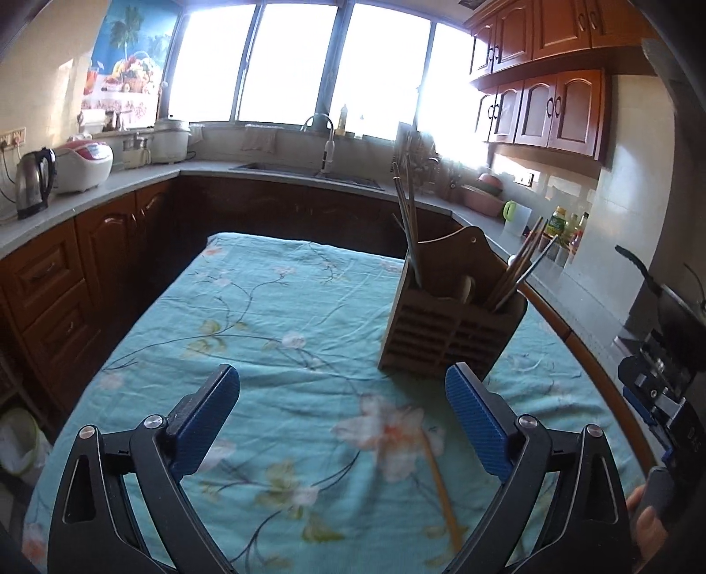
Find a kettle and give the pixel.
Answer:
[33,183]

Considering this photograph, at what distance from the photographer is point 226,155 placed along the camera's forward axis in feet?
5.23

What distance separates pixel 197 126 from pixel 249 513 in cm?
206.9

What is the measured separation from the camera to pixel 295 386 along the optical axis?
0.28 metres

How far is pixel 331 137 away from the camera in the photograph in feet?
4.80

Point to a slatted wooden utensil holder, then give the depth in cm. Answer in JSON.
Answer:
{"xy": [449, 335], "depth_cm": 28.4}

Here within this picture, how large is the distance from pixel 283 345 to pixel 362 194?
1052 millimetres

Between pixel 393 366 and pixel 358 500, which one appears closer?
pixel 358 500

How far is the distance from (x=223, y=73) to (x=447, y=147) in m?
1.80

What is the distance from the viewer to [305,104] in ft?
5.29

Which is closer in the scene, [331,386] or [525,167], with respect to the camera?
[331,386]

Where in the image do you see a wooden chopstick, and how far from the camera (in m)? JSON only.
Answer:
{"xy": [441, 486], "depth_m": 0.192}

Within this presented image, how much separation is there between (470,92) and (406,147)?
0.82 meters

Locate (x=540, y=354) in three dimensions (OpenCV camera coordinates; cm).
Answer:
(37.3, 12.0, 39.6)

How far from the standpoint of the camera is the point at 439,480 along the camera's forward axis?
19.8 centimetres

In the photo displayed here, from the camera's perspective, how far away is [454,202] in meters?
1.59

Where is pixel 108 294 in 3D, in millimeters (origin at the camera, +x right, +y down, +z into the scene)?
(-926, 18, 801)

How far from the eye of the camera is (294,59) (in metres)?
1.43

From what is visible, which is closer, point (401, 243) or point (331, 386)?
point (331, 386)

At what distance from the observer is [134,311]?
1.00 m

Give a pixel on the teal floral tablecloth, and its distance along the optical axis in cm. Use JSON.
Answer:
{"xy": [265, 309], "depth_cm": 38.4}

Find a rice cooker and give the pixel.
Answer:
[84, 165]
